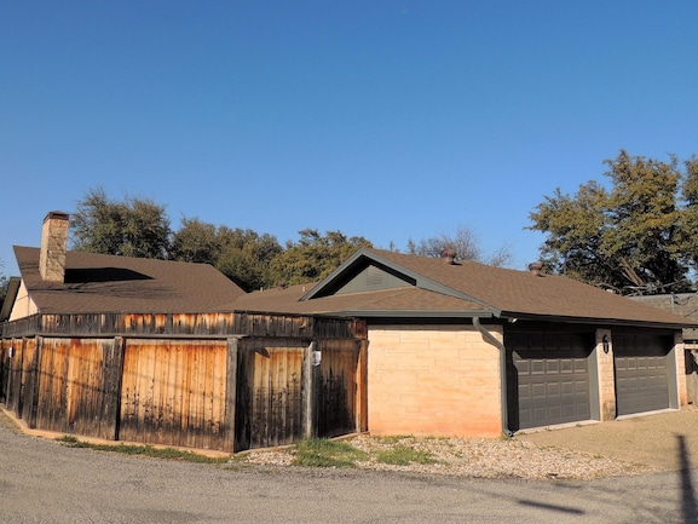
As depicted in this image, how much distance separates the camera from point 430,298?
43.9 ft

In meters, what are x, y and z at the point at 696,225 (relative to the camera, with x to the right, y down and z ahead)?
(21.19, -2.21, 34.47)

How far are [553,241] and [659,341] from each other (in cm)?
2333

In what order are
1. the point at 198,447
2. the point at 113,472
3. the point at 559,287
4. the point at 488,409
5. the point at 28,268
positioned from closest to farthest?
1. the point at 113,472
2. the point at 198,447
3. the point at 488,409
4. the point at 559,287
5. the point at 28,268

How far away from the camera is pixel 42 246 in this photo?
76.8 ft

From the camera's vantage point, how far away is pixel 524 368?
44.4ft

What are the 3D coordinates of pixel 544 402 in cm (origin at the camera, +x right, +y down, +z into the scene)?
(488, 350, 1394)

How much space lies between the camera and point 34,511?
6.44 m

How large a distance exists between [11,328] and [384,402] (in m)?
12.9

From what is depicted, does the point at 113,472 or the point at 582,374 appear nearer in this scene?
the point at 113,472

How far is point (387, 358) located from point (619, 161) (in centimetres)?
3224

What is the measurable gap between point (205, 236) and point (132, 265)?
22773mm

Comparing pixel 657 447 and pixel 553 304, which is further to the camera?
pixel 553 304

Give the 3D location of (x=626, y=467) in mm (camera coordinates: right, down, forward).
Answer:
(4674, 3475, 9464)

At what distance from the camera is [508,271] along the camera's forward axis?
19477 millimetres

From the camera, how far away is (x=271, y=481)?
813 centimetres

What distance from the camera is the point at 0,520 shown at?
6075mm

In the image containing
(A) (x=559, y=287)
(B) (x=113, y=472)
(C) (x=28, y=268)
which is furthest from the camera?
(C) (x=28, y=268)

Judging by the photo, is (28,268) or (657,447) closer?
(657,447)

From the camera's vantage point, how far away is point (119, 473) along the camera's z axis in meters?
8.40

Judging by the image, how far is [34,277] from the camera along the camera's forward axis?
74.9 ft

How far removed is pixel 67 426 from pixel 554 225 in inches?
1376

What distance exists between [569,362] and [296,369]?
7.81 m
